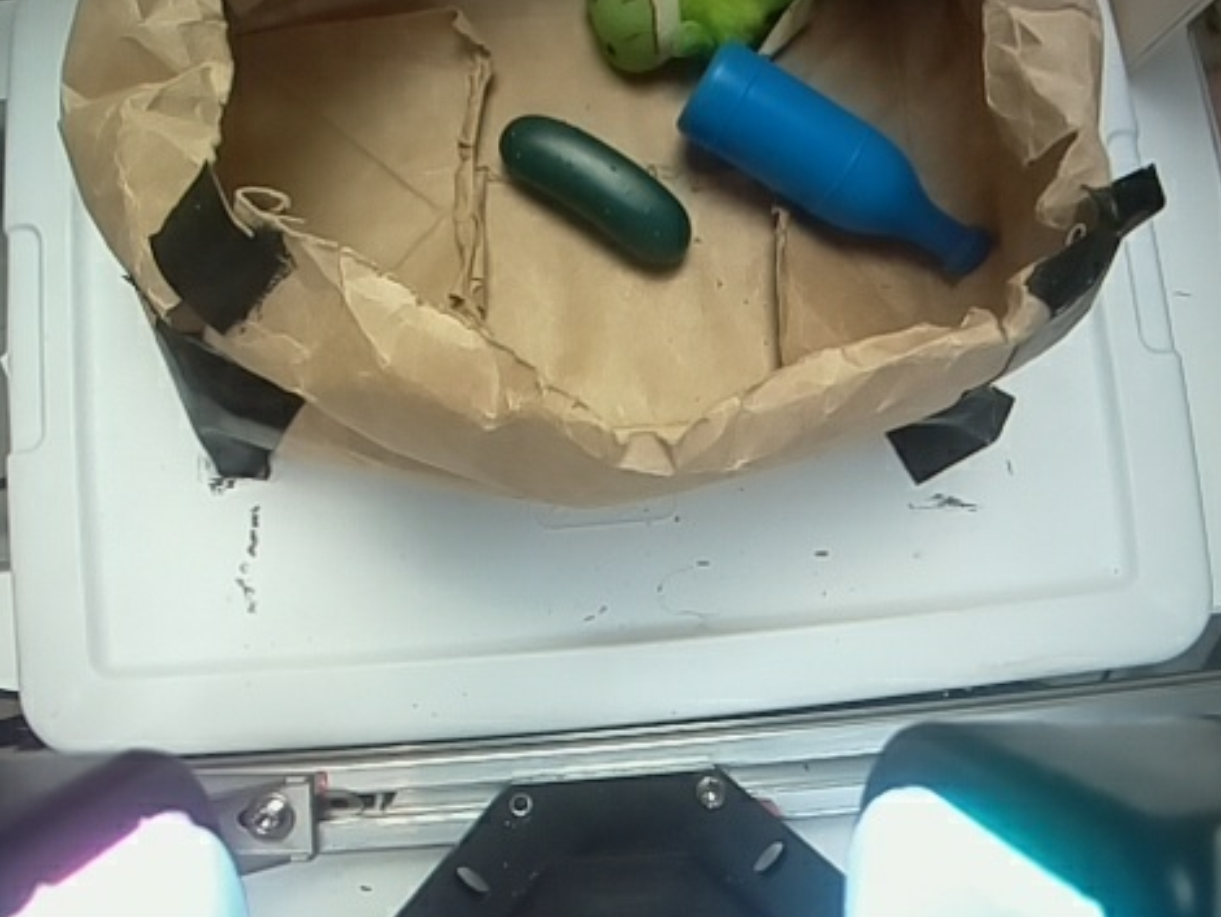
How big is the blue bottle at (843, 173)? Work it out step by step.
Physical size ≈ 11.4 cm
Opposite edges: (701, 81), (980, 262)
Apparent size = √((980 - 701)² + (262 - 81)²) = 333 px
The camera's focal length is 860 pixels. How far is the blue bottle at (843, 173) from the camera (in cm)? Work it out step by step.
Depth = focal length · physical size / apparent size = 860 · 11.4 / 333 = 29.4 cm
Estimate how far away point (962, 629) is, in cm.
29.5
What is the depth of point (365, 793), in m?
0.29
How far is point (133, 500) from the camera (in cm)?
29.6
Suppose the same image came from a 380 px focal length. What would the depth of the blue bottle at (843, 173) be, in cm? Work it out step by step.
Depth = focal length · physical size / apparent size = 380 · 11.4 / 333 = 13.0 cm
